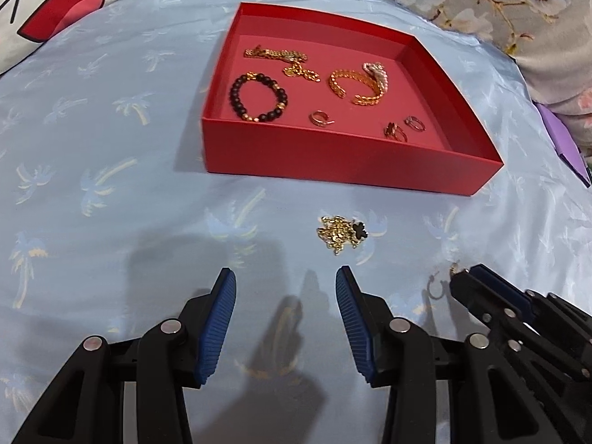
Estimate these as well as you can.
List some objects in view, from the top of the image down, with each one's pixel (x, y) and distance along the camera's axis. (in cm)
- gold ring: [358, 99]; 26.1 cm
- black bead bracelet: [239, 108]; 22.2 cm
- gold ring: [319, 118]; 24.1 cm
- gold ring: [412, 122]; 26.5 cm
- gold ring: [390, 131]; 24.2 cm
- red box: [423, 135]; 25.8 cm
- gold hair clip: [336, 231]; 18.1 cm

